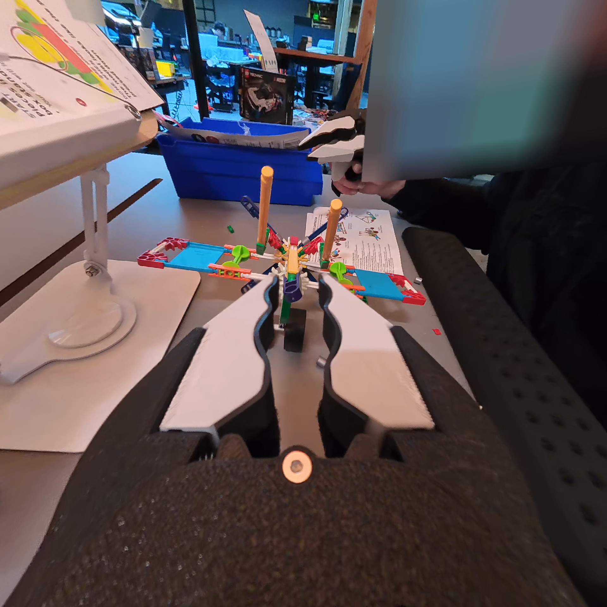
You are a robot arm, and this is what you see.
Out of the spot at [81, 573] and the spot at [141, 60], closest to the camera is the spot at [81, 573].
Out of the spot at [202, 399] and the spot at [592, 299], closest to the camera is the spot at [202, 399].
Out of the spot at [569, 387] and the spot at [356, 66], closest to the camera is the spot at [569, 387].
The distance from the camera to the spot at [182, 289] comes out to 12.4 inches.
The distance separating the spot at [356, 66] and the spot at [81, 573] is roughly 126.0 inches.
